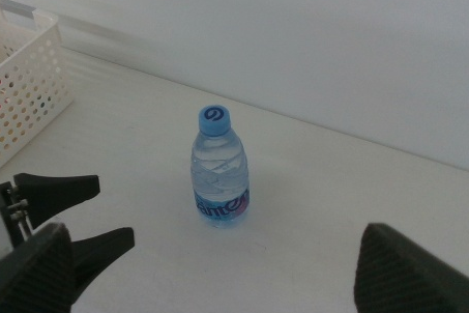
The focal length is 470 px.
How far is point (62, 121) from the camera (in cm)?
71.4
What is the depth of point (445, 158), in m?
0.606
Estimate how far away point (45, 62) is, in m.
0.645
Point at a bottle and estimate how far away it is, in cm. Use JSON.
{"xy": [221, 173], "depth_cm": 48.8}
